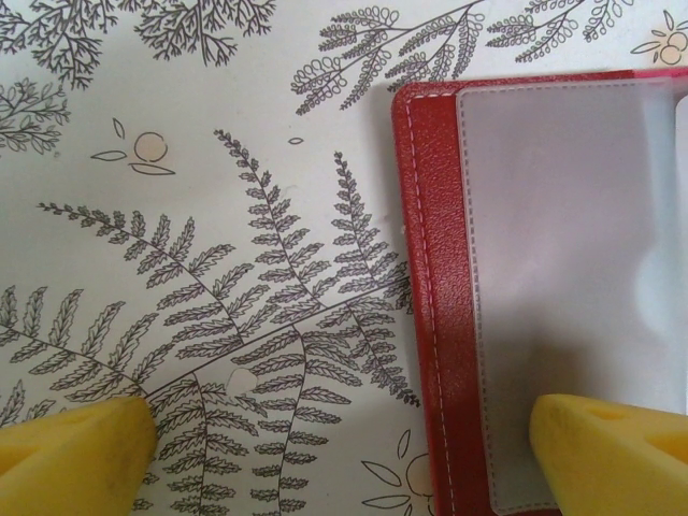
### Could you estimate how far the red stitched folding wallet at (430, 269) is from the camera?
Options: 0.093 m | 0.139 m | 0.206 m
0.093 m

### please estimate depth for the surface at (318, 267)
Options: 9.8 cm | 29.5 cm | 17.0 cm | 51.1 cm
9.8 cm

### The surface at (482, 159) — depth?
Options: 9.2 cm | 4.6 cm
9.2 cm

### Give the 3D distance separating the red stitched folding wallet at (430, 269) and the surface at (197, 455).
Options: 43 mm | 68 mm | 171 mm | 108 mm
68 mm

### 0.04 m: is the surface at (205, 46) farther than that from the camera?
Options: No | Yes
Yes

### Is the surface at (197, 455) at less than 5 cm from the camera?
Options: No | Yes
No

